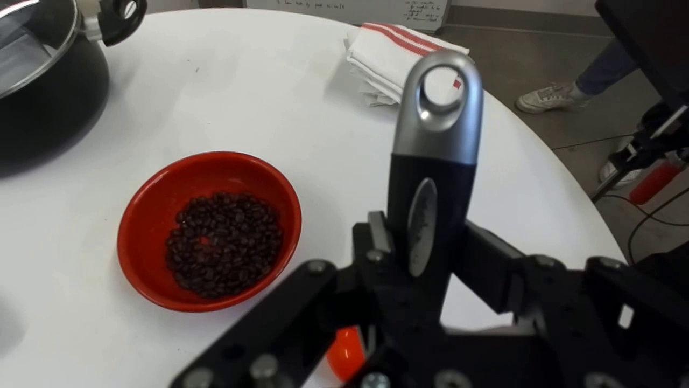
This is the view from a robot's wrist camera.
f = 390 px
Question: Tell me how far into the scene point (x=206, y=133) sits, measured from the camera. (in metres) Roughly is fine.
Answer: 0.50

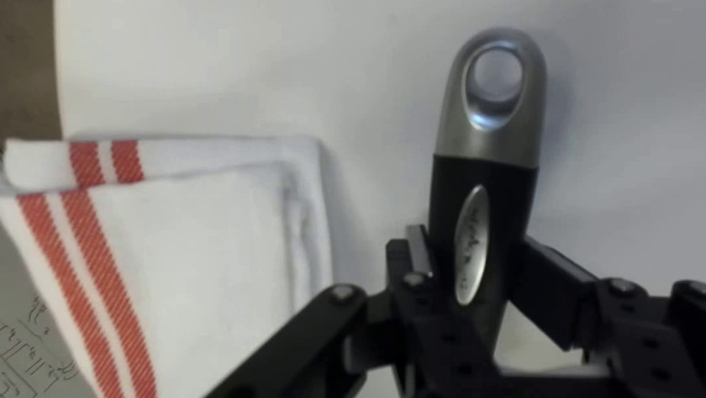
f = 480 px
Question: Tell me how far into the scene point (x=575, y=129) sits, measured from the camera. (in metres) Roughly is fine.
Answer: 0.16

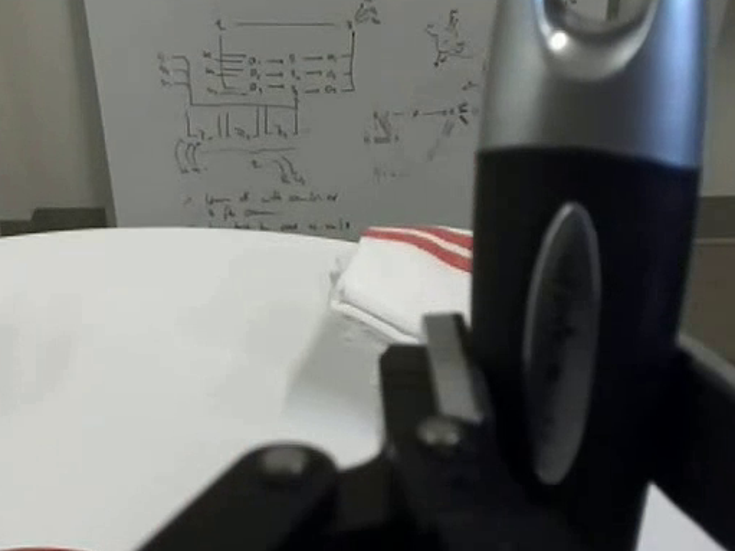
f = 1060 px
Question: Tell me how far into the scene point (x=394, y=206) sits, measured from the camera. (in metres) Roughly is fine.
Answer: 2.04

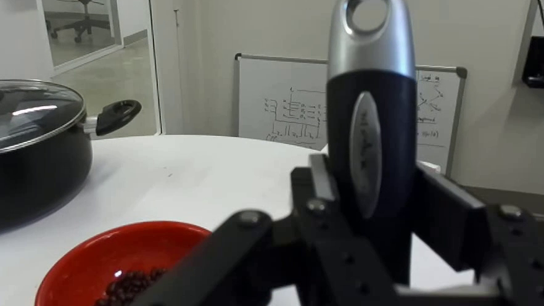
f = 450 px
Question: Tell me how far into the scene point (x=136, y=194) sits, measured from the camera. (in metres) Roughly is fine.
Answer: 0.62

